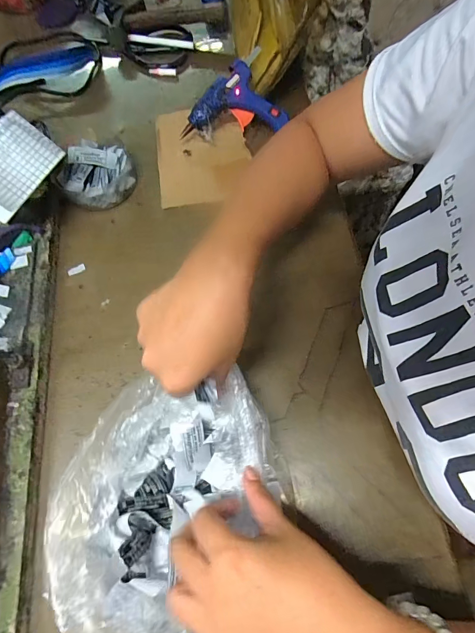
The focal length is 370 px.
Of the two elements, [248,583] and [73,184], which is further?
[73,184]

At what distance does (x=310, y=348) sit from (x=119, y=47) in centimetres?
56.8

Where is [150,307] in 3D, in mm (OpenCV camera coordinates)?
(-58, -6, 254)

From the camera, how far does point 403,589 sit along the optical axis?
0.30m

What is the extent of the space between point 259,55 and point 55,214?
33.5 cm

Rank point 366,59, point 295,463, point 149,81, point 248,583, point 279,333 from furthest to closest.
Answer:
point 149,81 → point 366,59 → point 279,333 → point 295,463 → point 248,583

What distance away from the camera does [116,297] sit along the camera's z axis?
0.43m

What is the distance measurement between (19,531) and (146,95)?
22.69 inches

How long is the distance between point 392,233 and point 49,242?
386 mm

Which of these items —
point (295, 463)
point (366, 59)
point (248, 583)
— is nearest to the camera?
point (248, 583)

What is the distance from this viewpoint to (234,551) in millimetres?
216

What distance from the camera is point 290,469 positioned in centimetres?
34.1

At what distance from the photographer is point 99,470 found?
11.25 inches

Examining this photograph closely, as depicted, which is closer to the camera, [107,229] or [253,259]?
[253,259]

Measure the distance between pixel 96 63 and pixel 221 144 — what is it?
24.9 centimetres

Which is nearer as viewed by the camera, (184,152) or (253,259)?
(253,259)

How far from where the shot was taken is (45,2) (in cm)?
64.9

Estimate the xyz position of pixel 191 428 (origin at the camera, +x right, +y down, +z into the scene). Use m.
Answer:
(-0.038, 0.095, 0.316)

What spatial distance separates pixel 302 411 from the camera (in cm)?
36.5

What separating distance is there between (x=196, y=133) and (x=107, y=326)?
280 mm

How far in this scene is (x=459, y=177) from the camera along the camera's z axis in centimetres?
21.8

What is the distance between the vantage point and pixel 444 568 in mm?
303

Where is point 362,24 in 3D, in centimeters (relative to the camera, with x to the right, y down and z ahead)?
(14.7, -34.2, 41.4)
